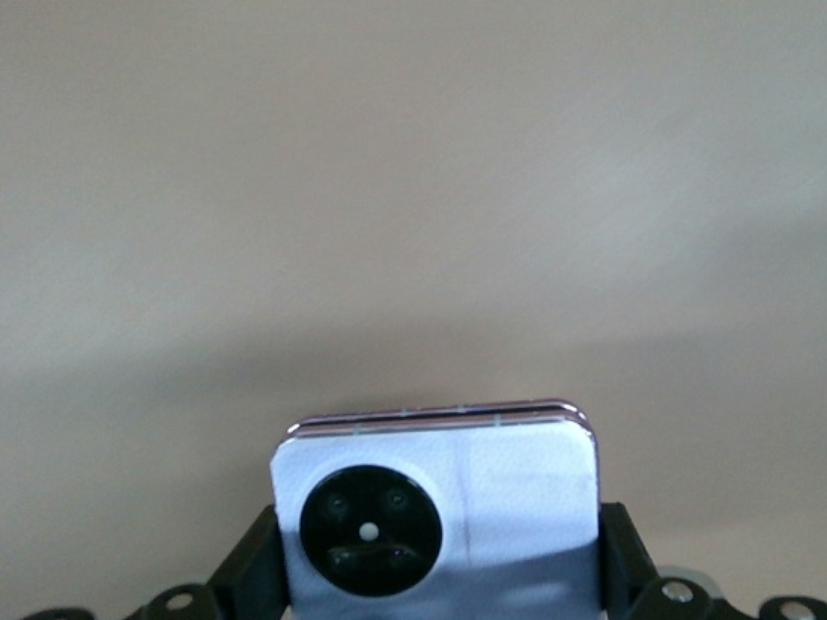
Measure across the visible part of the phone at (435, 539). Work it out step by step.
Physical span ≈ 7.2 cm
Edges: (284, 547), (598, 531)
Span in the image = √((598 − 284)² + (547 − 531)²) = 314 px
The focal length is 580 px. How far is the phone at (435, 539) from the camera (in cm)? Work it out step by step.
Distance from the camera = focal length × physical span / span in the image = 580 × 7.2 / 314 = 13.3 cm
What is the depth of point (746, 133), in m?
0.260
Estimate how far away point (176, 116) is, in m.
0.255
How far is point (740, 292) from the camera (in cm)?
26.3
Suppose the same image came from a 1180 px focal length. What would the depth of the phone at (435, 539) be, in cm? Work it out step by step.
Distance from the camera = focal length × physical span / span in the image = 1180 × 7.2 / 314 = 27.1 cm
